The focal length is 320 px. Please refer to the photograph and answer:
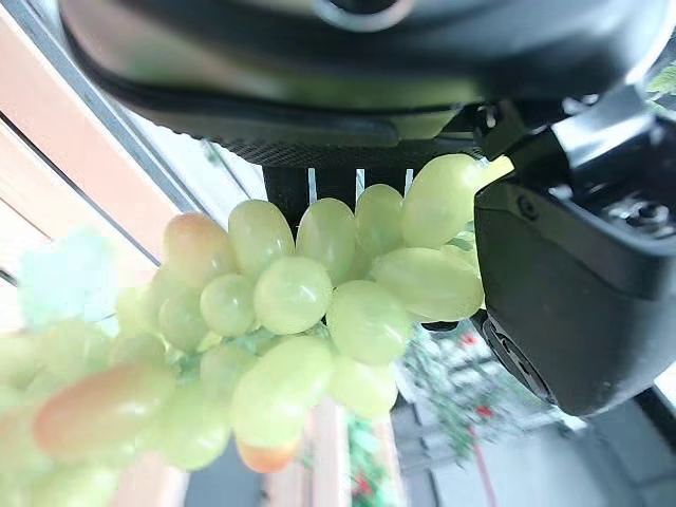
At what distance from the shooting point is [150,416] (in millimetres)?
80

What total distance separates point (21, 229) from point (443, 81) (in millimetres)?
405

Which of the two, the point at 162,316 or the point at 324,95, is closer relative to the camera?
the point at 324,95

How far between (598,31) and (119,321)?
0.405 feet

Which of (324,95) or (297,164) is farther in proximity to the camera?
(297,164)

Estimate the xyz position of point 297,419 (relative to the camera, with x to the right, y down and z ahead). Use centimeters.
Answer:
(-1.3, 3.5, 7.2)

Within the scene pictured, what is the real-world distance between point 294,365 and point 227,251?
0.120 feet

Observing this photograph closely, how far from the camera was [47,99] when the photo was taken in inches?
10.23

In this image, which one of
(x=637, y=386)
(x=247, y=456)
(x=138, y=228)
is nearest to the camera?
(x=637, y=386)

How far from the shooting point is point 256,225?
85 mm

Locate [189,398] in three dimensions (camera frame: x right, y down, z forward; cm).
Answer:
(-4.4, 3.5, 8.6)

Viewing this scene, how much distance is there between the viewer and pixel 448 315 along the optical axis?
81 millimetres

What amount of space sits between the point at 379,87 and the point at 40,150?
0.371 meters

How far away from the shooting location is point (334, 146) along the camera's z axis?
7.0 cm

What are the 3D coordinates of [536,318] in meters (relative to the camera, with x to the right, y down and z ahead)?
(0.040, 0.012, 0.071)

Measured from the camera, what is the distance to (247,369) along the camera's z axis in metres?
0.083

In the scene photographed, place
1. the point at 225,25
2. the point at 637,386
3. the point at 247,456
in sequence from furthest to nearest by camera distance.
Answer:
the point at 247,456 → the point at 637,386 → the point at 225,25

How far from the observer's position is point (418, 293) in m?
0.078

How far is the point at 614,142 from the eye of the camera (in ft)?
0.163

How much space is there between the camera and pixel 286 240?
0.087 m

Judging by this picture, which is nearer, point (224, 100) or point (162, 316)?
point (224, 100)

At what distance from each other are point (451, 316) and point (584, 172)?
43 mm

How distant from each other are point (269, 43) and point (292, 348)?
0.062 meters
